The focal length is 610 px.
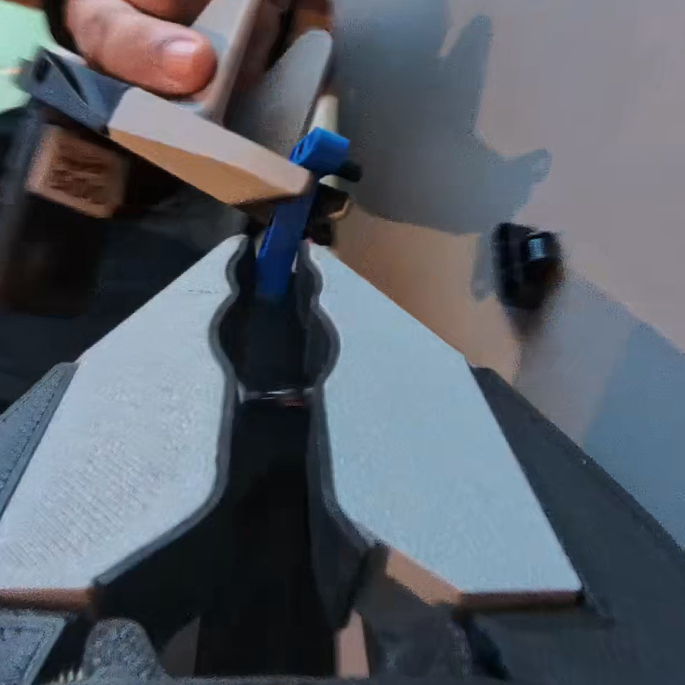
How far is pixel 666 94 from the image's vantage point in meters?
0.134

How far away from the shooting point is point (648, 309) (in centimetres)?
13.1

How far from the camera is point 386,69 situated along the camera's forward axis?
0.884 ft

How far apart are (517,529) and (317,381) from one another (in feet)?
0.138

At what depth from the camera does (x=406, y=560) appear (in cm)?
7.0

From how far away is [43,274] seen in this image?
0.800 feet

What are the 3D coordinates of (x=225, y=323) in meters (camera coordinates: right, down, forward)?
(-0.021, -0.004, 0.106)

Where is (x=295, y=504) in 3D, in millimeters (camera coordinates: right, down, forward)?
(-24, 73, 285)

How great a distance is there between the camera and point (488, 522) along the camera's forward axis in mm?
75

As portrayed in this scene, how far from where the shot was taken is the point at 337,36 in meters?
0.344

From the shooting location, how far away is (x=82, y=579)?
0.063 metres

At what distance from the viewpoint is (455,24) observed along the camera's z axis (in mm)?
220

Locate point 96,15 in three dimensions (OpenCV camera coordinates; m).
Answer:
(-0.077, -0.101, 0.176)
